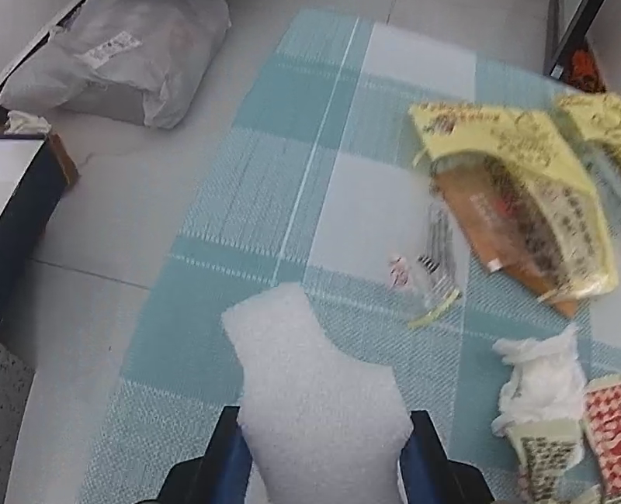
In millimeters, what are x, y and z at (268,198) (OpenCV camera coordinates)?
(-20, -26, 231)

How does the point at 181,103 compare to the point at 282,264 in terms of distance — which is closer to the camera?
the point at 282,264

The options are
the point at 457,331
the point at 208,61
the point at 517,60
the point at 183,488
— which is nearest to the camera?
the point at 183,488

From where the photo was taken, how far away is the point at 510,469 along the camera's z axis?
0.572 ft

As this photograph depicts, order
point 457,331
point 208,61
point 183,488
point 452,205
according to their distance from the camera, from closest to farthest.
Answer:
1. point 183,488
2. point 457,331
3. point 452,205
4. point 208,61

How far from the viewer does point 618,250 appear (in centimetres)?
23.8

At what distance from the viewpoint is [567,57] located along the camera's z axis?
0.91 m

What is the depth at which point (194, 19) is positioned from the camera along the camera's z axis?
854mm

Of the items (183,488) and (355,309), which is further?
(355,309)

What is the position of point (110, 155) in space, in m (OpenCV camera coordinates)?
(-0.353, -0.178, 0.788)

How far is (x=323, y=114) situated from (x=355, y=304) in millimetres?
117

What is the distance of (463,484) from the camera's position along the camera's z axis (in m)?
0.08

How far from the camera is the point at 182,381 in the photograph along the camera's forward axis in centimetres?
18.2

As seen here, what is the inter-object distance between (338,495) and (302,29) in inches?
11.72

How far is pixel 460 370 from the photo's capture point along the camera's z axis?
195 mm

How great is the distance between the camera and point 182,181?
30.21 inches

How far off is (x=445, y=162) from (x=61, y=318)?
60.2 cm

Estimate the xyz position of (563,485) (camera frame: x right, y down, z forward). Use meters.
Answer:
(0.112, 0.100, 0.171)

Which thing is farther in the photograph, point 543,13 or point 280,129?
point 543,13

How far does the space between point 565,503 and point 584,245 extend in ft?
0.40

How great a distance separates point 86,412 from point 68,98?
1.770ft

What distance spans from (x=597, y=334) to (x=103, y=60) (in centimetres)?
82.2

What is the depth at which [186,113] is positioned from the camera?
2.789 ft
